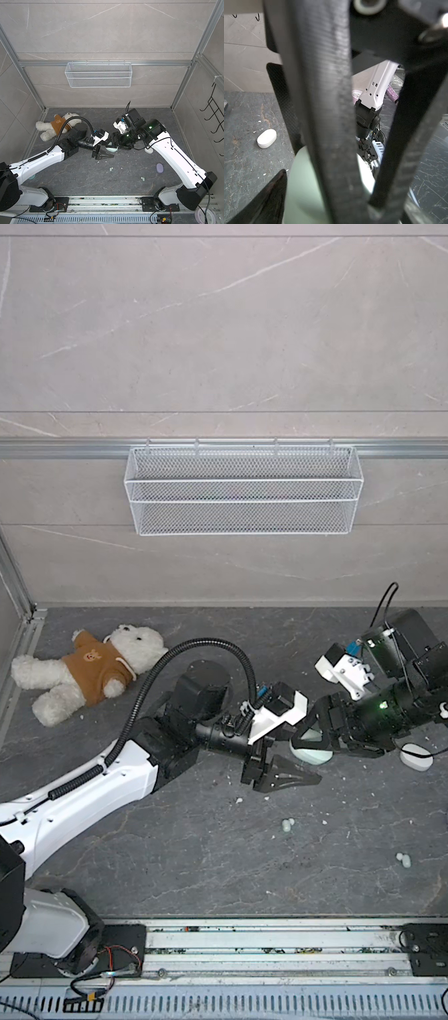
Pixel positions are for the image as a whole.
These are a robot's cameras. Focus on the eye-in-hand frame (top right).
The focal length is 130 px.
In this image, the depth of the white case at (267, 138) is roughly 38.5 centimetres.
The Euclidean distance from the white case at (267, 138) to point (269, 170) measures 9.0 centimetres.
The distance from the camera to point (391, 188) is 4.2 centimetres.
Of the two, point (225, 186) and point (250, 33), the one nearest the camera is point (225, 186).
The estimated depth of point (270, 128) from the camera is 44.3 centimetres.
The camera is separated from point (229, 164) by 33.5 centimetres.
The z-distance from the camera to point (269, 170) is 34.4 centimetres.
